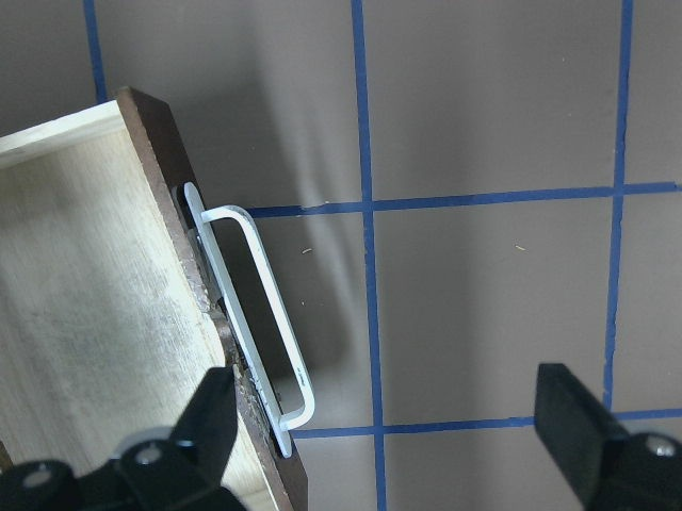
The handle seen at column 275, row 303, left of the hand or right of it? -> left
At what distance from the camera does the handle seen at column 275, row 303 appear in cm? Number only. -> 33.6
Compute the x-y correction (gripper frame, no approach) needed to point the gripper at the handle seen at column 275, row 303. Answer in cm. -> 6.5 left; 3.2 down
